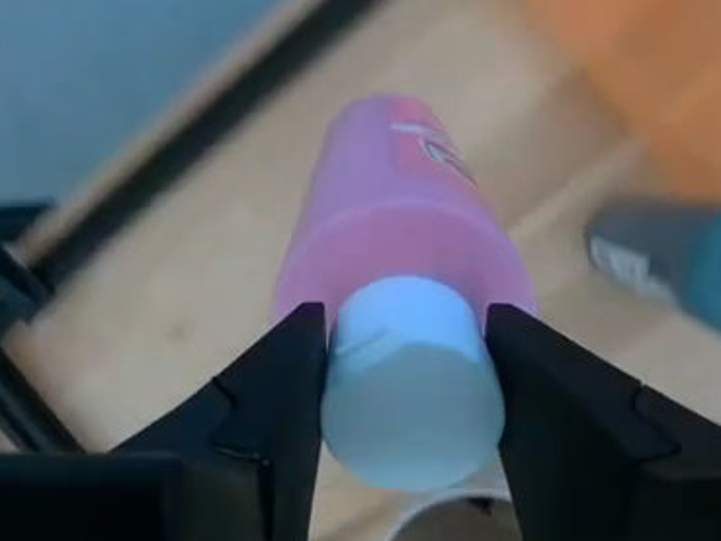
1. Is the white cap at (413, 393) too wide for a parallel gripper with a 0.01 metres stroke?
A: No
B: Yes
B: Yes
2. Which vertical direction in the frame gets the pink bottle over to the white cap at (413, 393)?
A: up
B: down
B: down
